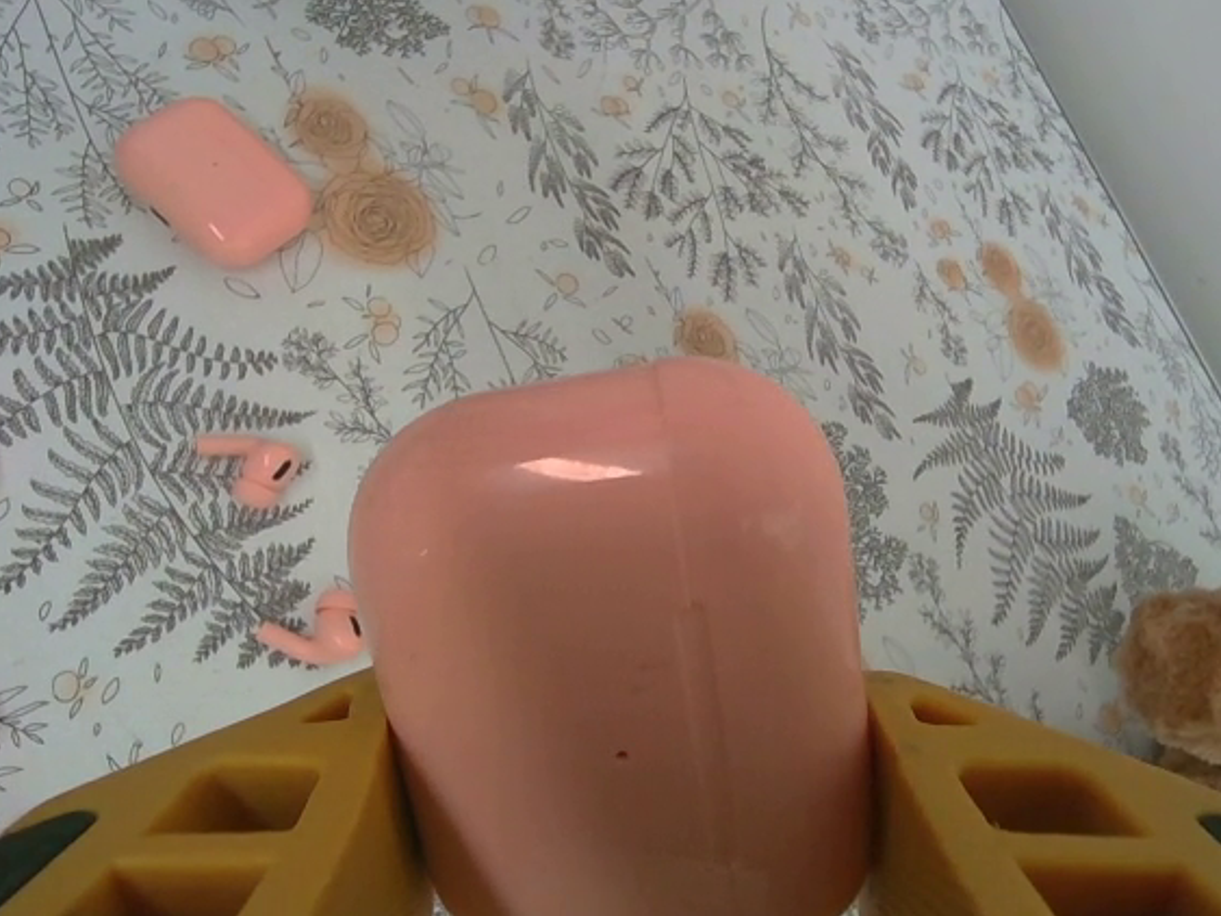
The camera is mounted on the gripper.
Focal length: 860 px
For the pink charging case at (x=189, y=159), is its width over 0.15 metres? Write 1 for yes and 0 for no.
0
Depth of the earbud at (x=272, y=463) from the viewer? Round it.
0.27 metres
